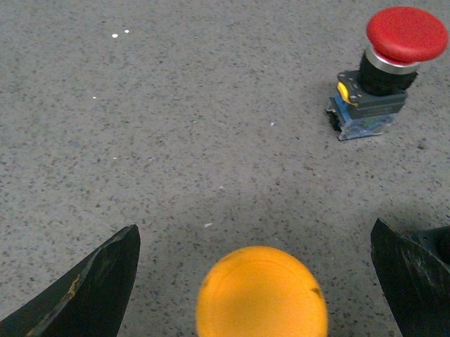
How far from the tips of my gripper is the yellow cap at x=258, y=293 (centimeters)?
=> My estimate: 2.7 centimeters.
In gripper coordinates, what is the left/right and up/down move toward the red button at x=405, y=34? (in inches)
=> It's 3.1 inches to the right and 2.3 inches up.
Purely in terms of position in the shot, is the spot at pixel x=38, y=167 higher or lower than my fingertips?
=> The spot at pixel x=38, y=167 is higher in the shot.
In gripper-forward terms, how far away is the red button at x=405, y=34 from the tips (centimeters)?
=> The red button at x=405, y=34 is 7.4 centimeters ahead.
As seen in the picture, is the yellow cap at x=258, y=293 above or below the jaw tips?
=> The yellow cap at x=258, y=293 appears below the jaw tips in the picture.
